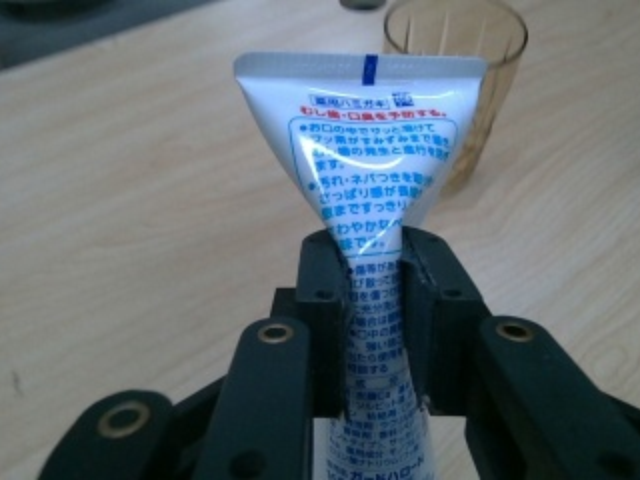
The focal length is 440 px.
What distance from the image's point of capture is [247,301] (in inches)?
10.12

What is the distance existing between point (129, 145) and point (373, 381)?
304 mm

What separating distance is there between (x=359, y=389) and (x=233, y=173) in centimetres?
24.3

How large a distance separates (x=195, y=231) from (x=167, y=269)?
31 mm

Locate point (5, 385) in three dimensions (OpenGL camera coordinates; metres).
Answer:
(-0.169, -0.078, -0.234)

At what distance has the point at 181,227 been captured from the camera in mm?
289

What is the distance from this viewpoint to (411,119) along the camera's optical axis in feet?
0.353

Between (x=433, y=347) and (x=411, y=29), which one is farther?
(x=411, y=29)

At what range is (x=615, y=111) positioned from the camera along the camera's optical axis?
338 millimetres

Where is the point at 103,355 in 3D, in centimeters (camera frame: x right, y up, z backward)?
(-12.0, -6.4, -24.1)

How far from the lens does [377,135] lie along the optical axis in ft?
0.344

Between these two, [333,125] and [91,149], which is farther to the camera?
[91,149]

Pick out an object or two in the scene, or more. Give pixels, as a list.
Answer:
- toothpaste tube (457, 61)

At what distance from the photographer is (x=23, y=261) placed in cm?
27.8

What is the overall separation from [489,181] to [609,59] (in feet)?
0.638

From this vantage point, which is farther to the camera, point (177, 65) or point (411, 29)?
point (177, 65)

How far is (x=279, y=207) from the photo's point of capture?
0.295m

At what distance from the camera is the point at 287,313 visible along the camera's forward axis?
8.3cm
